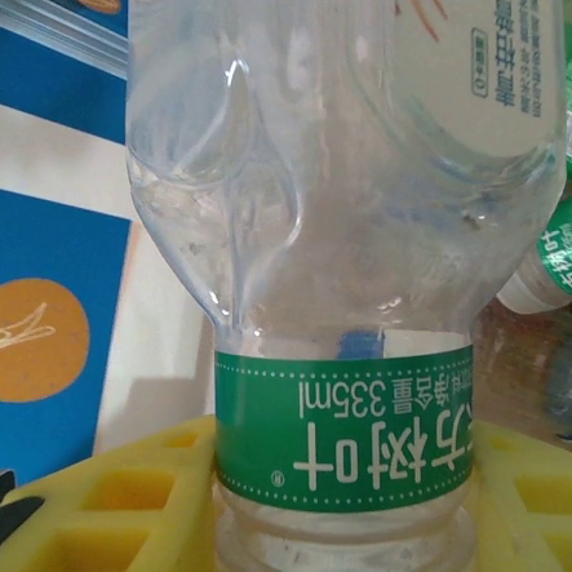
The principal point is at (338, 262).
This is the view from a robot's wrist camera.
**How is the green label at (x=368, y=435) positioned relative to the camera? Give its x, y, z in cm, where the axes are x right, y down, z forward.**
(0.4, 2.2, 6.3)

